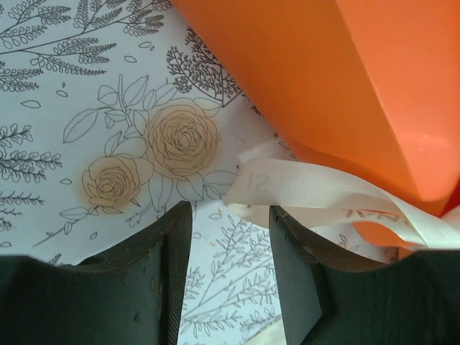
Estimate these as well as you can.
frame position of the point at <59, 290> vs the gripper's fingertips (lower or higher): lower
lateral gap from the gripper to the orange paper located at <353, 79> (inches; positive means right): +2
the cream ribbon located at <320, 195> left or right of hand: right
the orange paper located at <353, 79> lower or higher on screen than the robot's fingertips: higher
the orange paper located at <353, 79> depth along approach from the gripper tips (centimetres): 1
